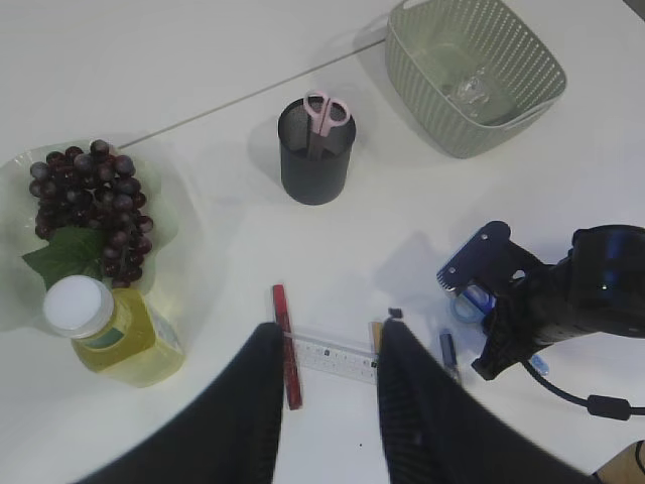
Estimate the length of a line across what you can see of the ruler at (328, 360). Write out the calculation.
True size: about 3.0 cm
Edge pixels: (326, 371), (334, 343)
Size in pixels = sqrt((334 - 326)^2 + (371 - 343)^2) = 29 px
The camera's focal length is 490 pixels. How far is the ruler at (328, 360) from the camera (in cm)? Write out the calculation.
Distance from the camera = focal length * true size / size in pixels = 490 * 3.0 / 29 = 50.7 cm
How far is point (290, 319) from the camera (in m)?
0.543
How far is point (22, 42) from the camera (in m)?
0.681
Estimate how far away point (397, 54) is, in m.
0.622
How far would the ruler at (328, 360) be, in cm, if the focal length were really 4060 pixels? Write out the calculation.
Distance from the camera = focal length * true size / size in pixels = 4060 * 3.0 / 29 = 420.0 cm
